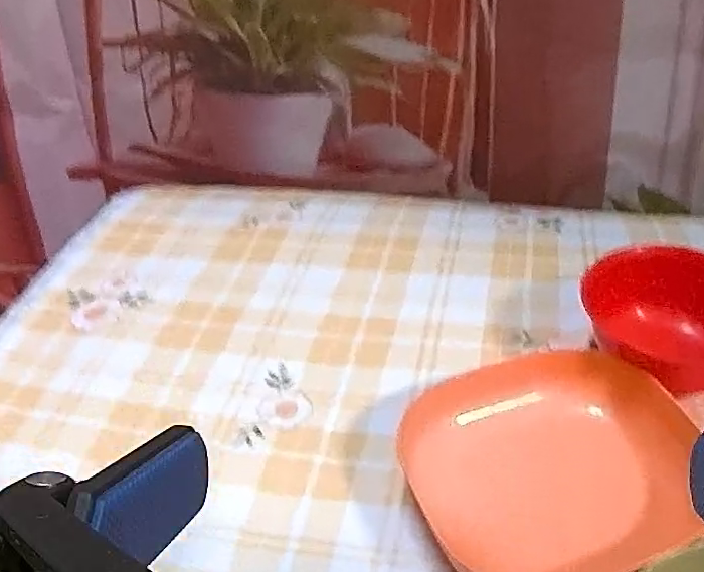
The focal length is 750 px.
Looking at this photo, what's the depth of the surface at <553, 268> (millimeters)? Estimated at 536 mm.
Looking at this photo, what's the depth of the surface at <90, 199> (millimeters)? Estimated at 842 mm.
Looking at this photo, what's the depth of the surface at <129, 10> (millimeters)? Estimated at 696 mm.
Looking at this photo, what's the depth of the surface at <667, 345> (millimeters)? Estimated at 446 mm.
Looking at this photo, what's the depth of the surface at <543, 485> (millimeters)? Estimated at 369 mm.
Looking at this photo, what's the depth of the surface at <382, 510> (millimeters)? Estimated at 372 mm.
